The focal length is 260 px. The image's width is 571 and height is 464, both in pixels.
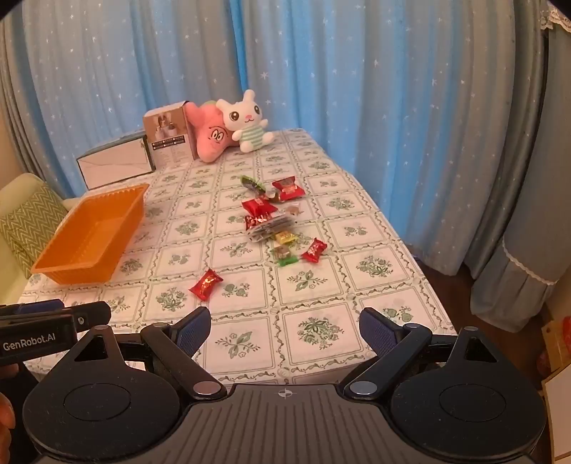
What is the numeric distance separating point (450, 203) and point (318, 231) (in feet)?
3.138

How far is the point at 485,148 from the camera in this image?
2.654 feet

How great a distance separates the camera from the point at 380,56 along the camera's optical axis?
0.715 m

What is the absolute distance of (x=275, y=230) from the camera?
1.450 feet

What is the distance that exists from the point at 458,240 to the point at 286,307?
3.818 ft

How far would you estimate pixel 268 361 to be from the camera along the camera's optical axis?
28.7 centimetres

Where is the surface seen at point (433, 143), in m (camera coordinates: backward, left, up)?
(-0.946, -0.631, 0.440)

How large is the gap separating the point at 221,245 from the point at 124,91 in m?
0.975

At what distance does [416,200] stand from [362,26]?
0.819m

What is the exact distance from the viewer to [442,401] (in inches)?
1.82

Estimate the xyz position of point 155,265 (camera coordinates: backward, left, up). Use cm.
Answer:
(-43.0, 22.6, -3.1)

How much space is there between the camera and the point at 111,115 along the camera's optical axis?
0.926 metres

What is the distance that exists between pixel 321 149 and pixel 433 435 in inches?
30.54

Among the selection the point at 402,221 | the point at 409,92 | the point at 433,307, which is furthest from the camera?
the point at 402,221

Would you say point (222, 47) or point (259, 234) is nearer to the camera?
point (259, 234)

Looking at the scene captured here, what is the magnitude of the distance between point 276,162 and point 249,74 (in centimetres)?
41.0

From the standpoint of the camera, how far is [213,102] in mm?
742

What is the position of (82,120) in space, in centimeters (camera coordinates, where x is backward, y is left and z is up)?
(-95.2, 102.3, 64.3)

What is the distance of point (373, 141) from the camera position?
0.957 m

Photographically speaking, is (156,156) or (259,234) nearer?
(259,234)

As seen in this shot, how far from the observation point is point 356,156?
1.030m

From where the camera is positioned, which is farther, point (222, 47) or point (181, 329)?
point (222, 47)

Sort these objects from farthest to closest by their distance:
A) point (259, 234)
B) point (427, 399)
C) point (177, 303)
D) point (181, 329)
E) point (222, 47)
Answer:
point (222, 47), point (259, 234), point (177, 303), point (181, 329), point (427, 399)
